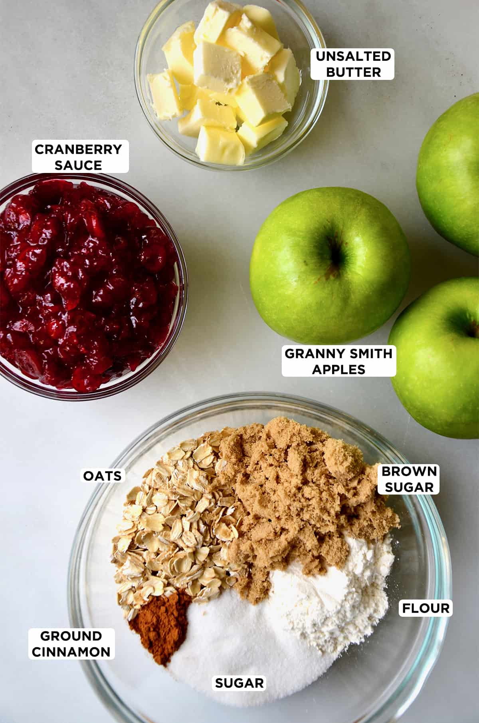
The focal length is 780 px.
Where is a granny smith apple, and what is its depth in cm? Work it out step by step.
Position in the image: (329, 266)
Edge pixels: (261, 315), (394, 218)
Span in the image = √((394 - 261)² + (315 - 218)²) = 165 px
Actual span ≈ 8.0 cm
Distance from the camera = focal length · actual span / span in the image = 780 · 8.0 / 165 = 37.8 cm
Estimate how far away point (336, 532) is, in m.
0.39
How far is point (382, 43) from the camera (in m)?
0.44
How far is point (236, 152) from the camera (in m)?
0.41
